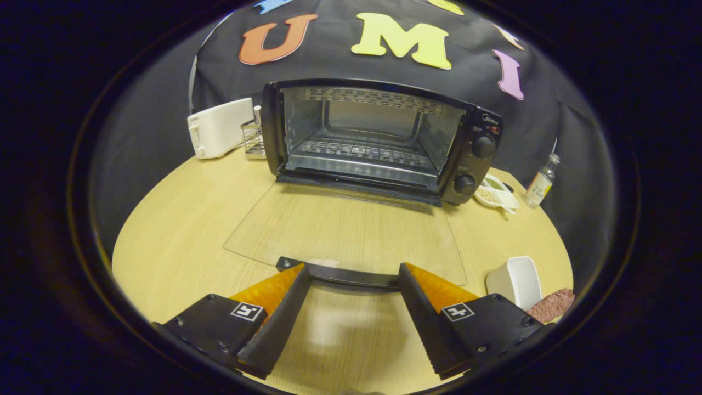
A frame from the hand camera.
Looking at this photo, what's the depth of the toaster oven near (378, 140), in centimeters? about 40.4 centimetres
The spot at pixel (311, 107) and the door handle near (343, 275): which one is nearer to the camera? the door handle near (343, 275)
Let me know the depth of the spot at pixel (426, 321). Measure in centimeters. about 6.9 centimetres
